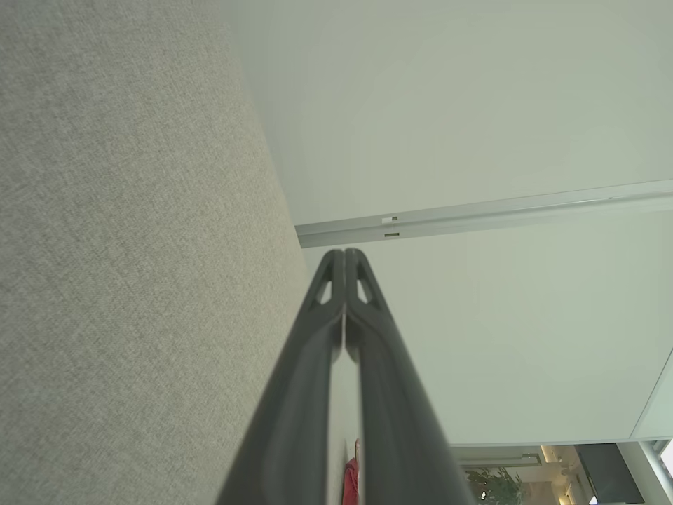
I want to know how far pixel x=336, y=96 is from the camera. 645 millimeters.
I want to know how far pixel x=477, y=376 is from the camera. 1030 millimeters.
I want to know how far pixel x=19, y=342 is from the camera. 130 millimeters.
